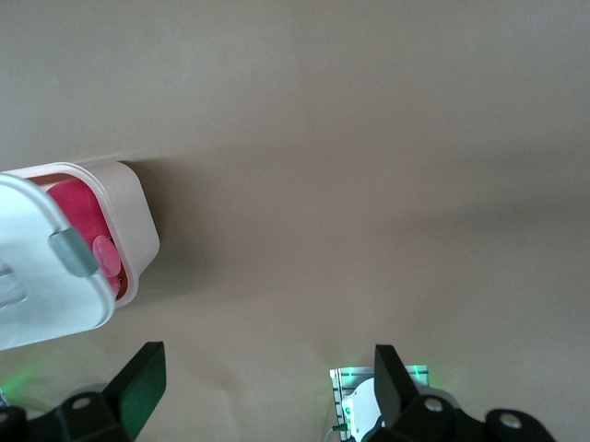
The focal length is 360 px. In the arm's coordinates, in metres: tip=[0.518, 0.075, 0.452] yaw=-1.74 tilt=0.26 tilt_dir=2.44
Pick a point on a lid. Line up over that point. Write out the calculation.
Lid: at (37, 285)
Spot straight below the gripper: (324, 167)
Gap right in the image ≈ -0.329 m
Gap up in the image ≈ -0.100 m
Image right, in the arm's axes = (cos(yaw), sin(yaw)) = (cos(-1.74), sin(-1.74)) = (-0.168, -0.986)
Image up, in the arm's axes = (-sin(yaw), cos(yaw)) = (0.986, -0.168)
Move = gap right × image right + gap up × image up = -0.329 × (-0.168, -0.986) + (-0.100) × (0.986, -0.168) = (-0.043, 0.341) m
New position = tip + move = (0.518, 0.075) + (-0.043, 0.341) = (0.475, 0.416) m
Distance to move = √((-0.043)² + 0.341²) = 0.344 m
Already lined up (within 0.02 m)? 0.344 ≥ 0.02, so no
